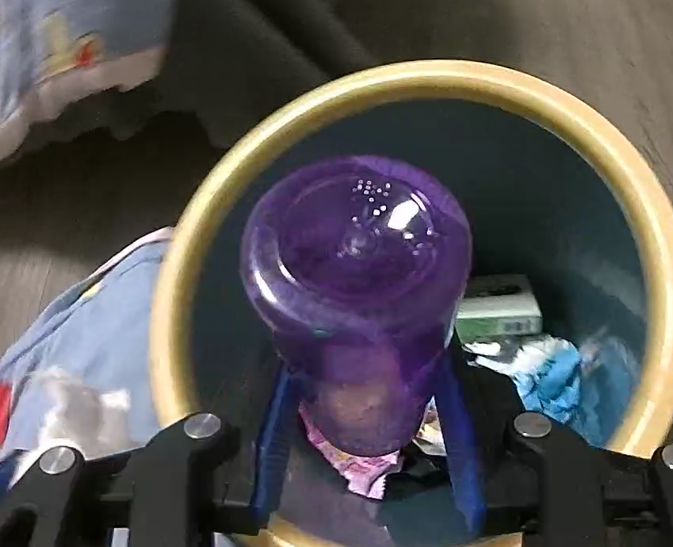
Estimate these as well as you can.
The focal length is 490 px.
Where along the depth axis is the small green box seen at (498, 310), counting from the camera? Round it.
Answer: 36 cm.
What's the range from the camera to the point at (15, 101)? Round it.
Answer: 36 cm.
Estimate depth: the point at (15, 280). Round it.
Answer: 76 cm.
How far away from the viewer does the purple bottle seen at (359, 270) sit? Round it.
Answer: 8 cm.
Q: distance between the point at (15, 280) and the point at (637, 464)? Round it.
Answer: 95 cm.
